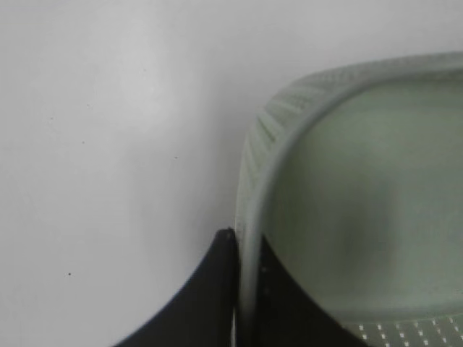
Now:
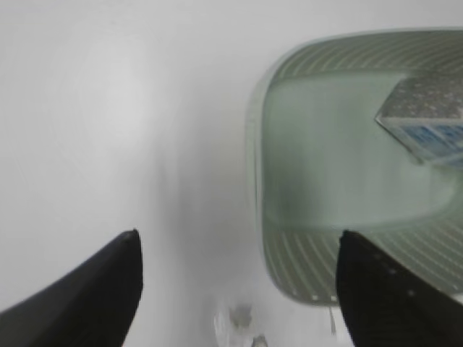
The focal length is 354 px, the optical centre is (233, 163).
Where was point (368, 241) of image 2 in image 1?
on the gripper
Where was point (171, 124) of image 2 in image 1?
[183, 103]
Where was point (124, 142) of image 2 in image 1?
[131, 125]
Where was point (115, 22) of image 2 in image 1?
out of view
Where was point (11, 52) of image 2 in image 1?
out of view
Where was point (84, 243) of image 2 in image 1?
[91, 237]
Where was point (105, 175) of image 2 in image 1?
[111, 162]
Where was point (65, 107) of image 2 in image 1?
[61, 84]
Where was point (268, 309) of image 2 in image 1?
hidden
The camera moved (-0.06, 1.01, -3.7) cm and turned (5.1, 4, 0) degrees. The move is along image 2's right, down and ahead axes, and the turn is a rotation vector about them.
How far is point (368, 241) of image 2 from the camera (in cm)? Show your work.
In image 1: it moves with the camera, so can't triangulate
Depth: about 10.8 cm
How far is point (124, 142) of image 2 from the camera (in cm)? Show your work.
In image 1: (131, 125)
Lens distortion: small
Corrected for the turn = (131, 125) rotated by (-5.1, -4, 0) degrees = (104, 156)
Parallax in x = 104 - 124 = -20 px
Pixels from centre = 104 - 233 = -129 px
Depth = (focal length * move right - pixels from centre * move ahead) / parallax = (354 * (-0.06) - (-129) * (-3.7)) / (-20) = (-21.24 - 477.3) / (-20) = -498.54 / (-20) = 24.9 cm
